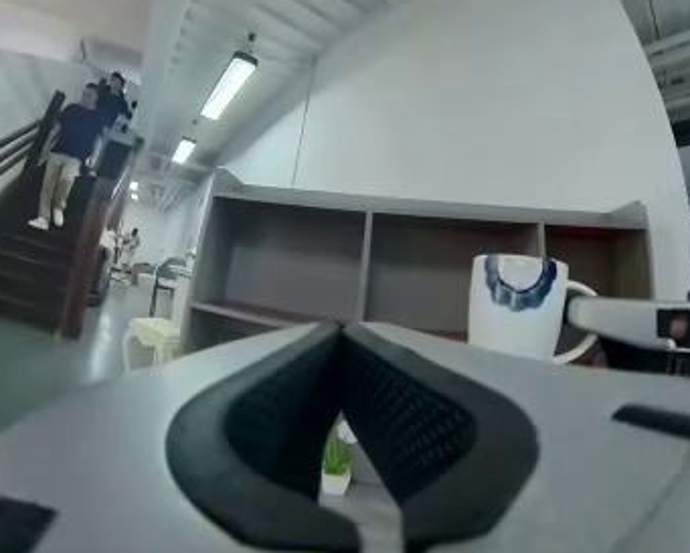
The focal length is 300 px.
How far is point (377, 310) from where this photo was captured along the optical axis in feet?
2.110

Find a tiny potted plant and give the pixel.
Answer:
(336, 464)

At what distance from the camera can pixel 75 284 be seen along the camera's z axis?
7.117 feet

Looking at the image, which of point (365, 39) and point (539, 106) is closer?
point (539, 106)

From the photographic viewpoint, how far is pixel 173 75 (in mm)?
2492

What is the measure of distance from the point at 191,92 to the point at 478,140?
332.1 centimetres

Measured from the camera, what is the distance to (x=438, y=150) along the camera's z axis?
1090 millimetres

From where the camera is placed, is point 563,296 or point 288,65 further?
point 288,65

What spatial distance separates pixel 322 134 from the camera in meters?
1.836

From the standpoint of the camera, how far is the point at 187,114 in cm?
335.7

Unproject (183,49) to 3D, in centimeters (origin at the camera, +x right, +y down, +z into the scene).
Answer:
(-155.5, -199.9, 209.2)

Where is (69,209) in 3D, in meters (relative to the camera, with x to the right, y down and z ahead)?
(-2.419, -0.410, 2.121)

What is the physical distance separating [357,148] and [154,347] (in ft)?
5.233

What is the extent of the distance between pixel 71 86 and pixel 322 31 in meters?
3.959

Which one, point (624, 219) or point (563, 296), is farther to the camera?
point (624, 219)

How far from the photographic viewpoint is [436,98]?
110.3cm

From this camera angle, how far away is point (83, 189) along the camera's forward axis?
2.177 metres

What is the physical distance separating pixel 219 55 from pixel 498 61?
251.0 centimetres
